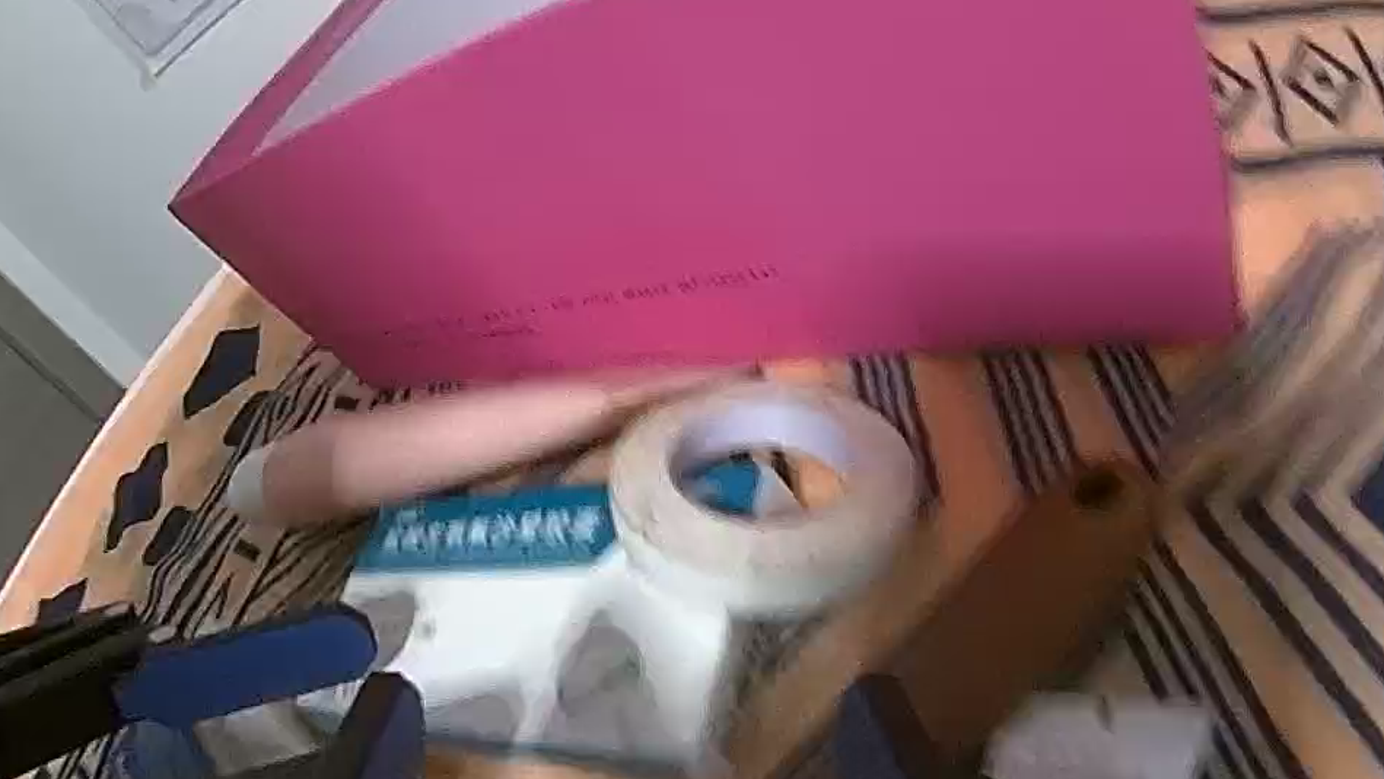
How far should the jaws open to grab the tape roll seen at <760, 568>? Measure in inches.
2.2 inches

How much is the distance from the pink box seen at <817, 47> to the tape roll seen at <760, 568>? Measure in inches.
3.5 inches

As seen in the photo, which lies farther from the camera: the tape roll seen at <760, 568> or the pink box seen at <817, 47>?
the tape roll

